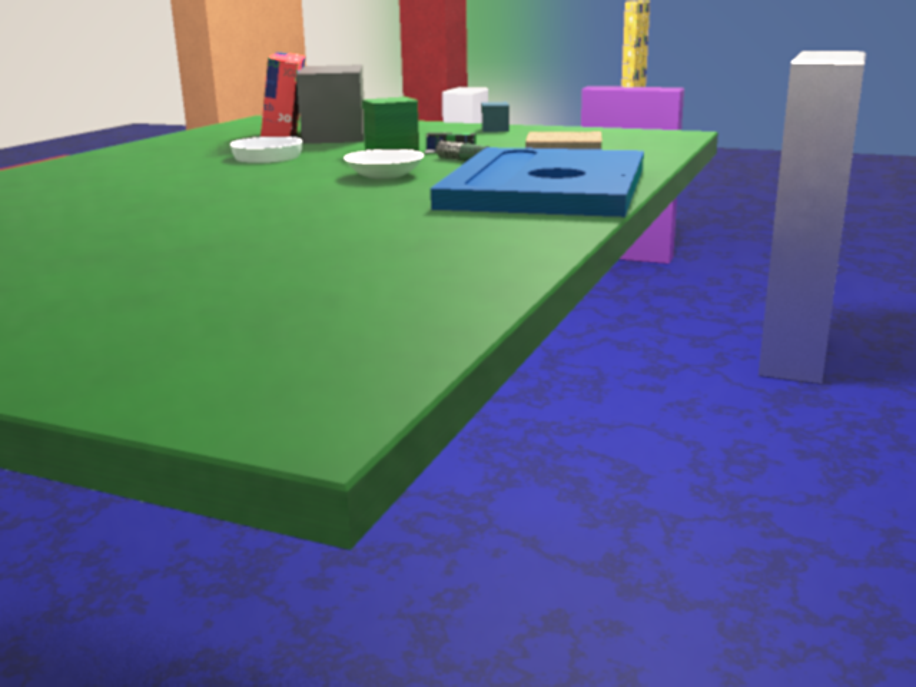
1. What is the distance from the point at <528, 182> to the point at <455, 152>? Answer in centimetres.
23
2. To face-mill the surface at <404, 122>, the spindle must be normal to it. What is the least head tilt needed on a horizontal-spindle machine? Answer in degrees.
0
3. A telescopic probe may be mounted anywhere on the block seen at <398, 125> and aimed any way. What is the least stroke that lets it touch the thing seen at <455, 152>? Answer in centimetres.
4
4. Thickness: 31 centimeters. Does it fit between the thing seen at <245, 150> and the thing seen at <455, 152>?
no
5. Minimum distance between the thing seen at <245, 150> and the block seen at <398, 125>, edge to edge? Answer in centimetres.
7
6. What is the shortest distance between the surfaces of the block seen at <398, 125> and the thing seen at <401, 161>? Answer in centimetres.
7
